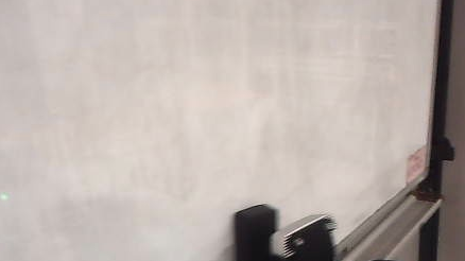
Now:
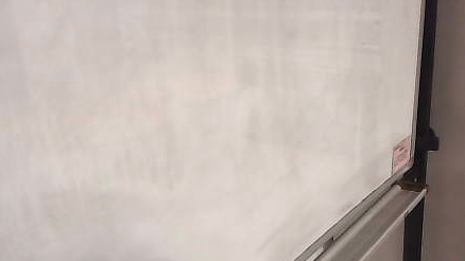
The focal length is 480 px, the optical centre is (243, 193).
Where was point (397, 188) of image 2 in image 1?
[412, 198]
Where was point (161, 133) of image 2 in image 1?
[177, 144]
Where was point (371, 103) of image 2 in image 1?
[385, 112]
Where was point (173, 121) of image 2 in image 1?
[188, 132]
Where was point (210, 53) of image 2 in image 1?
[225, 65]
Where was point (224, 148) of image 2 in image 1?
[238, 158]
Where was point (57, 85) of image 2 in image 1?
[75, 98]
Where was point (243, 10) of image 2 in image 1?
[258, 21]
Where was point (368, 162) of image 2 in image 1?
[383, 172]
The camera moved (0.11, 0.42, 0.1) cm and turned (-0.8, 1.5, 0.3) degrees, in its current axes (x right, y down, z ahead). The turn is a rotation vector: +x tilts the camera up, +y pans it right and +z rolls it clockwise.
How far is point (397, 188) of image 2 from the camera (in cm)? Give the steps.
Same point in image 1: (412, 198)
Lens distortion: small
Corrected for the turn = (412, 198) rotated by (0.8, -1.5, -0.3) degrees = (398, 190)
Shift in y = 190 - 188 = 2 px, too small to triangulate
Depth by eye ~ 97.9 cm
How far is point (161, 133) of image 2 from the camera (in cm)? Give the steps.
Same point in image 1: (177, 144)
Lens distortion: small
Corrected for the turn = (177, 144) rotated by (0.8, -1.5, -0.3) degrees = (164, 137)
Shift in y = 137 - 133 = 4 px, too small to triangulate
Depth by eye ~ 43.9 cm
